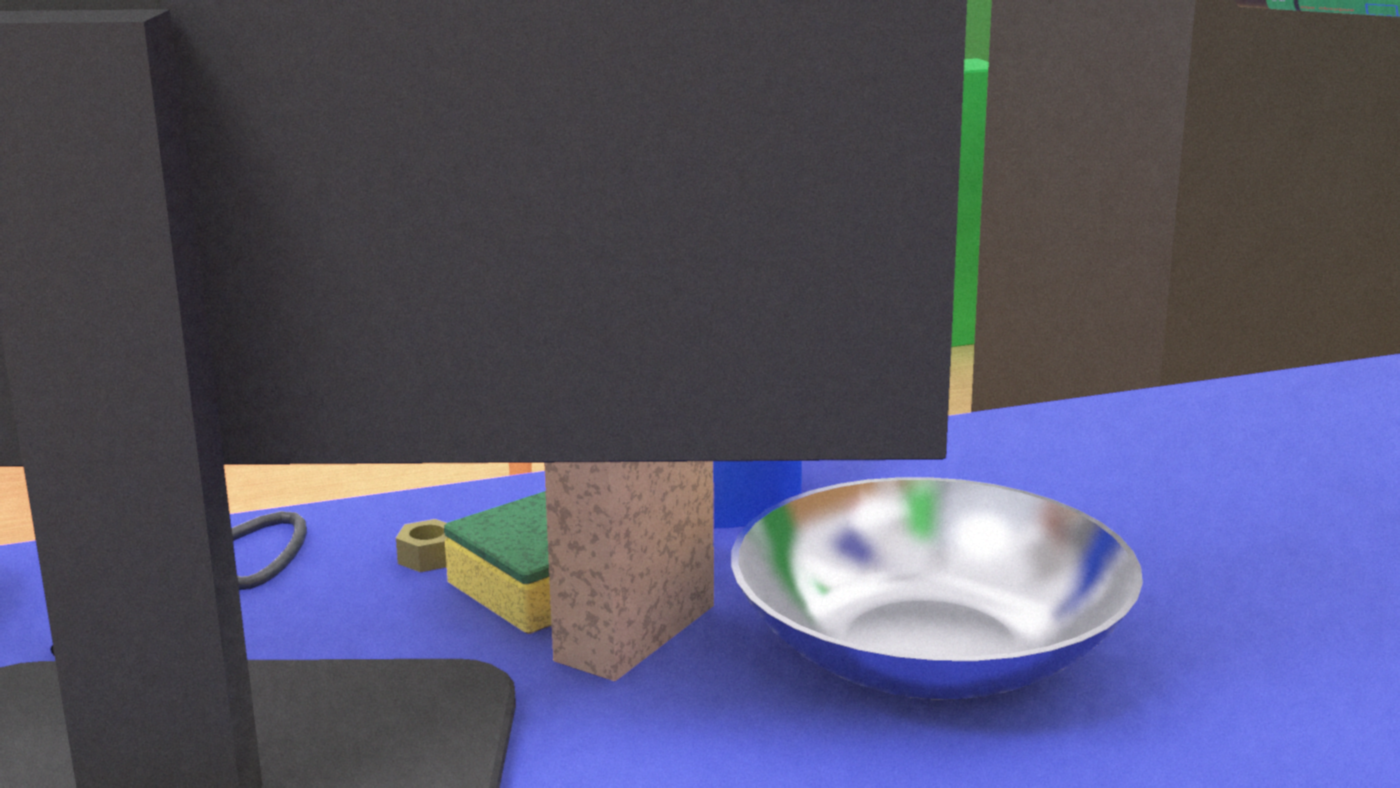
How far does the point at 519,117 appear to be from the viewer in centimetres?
51.4

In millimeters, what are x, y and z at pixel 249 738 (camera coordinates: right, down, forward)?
(-155, 119, 581)

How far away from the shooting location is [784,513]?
73.7cm

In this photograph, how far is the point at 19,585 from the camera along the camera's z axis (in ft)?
2.51

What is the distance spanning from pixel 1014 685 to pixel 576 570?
0.18 m

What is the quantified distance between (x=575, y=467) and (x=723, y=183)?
0.567 feet

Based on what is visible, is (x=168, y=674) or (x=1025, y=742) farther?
(x=1025, y=742)

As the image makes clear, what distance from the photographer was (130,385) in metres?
0.52

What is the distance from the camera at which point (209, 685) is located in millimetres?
554

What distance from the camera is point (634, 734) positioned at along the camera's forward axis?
0.64 m

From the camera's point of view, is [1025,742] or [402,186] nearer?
[402,186]

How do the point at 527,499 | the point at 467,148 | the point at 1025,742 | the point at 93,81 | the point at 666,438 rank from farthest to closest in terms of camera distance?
the point at 527,499, the point at 1025,742, the point at 666,438, the point at 467,148, the point at 93,81

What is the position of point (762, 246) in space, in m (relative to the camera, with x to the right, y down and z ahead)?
(0.020, -0.046, 0.528)

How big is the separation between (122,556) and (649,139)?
214mm

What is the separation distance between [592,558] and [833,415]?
0.16m

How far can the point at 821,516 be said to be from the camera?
74.9 cm

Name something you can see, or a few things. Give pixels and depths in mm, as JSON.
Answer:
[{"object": "nut", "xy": [422, 546], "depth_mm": 769}, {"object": "bowl", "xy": [935, 583], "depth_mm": 744}]

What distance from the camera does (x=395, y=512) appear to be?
0.83 m
